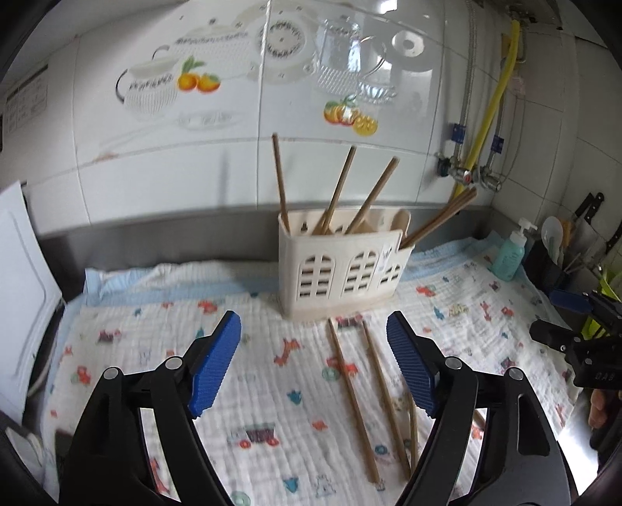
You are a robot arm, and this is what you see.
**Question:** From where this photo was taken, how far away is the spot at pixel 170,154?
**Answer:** Roughly 294 mm.

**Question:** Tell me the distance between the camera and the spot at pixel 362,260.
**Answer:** About 296 mm from the camera.

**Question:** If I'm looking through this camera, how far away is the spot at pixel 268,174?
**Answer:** I'd estimate 363 mm.

